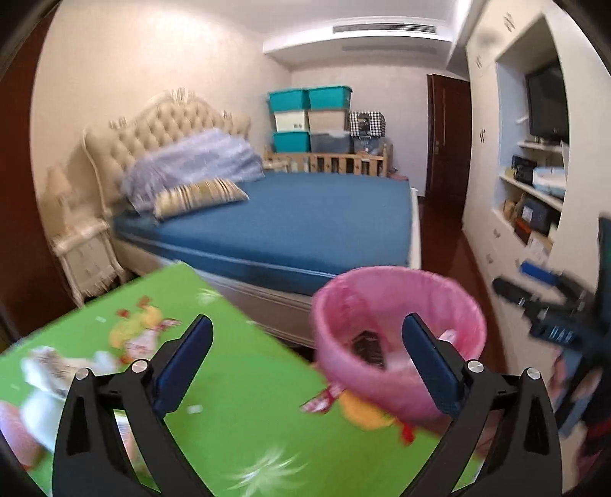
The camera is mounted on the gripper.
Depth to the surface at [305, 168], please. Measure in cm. Roughly 321.4 cm from the viewpoint.
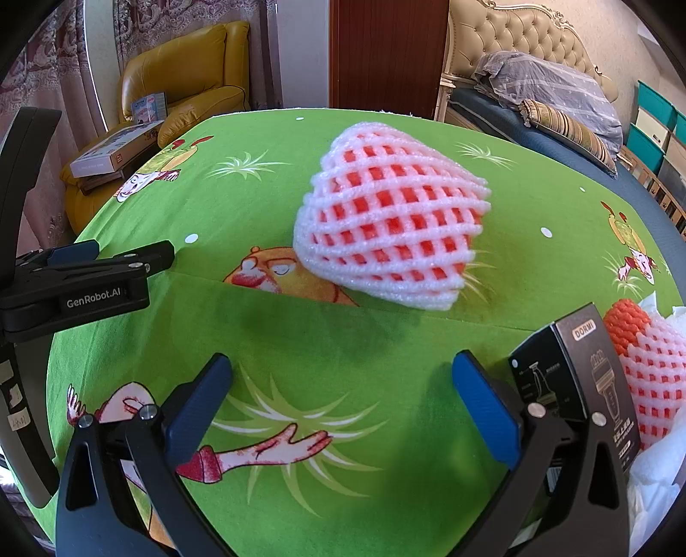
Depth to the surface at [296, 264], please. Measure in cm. Roughly 14.6 cm from the viewpoint.
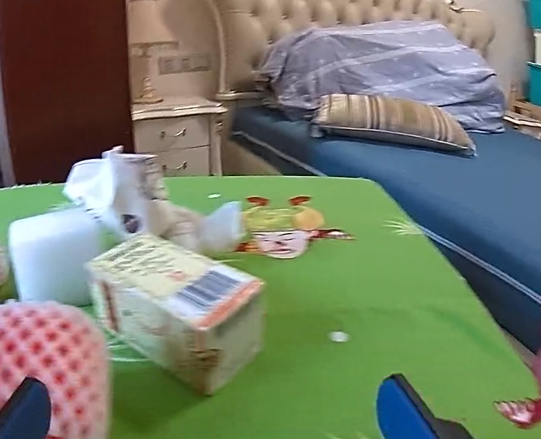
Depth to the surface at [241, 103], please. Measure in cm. Roughly 201.1 cm from the viewpoint.
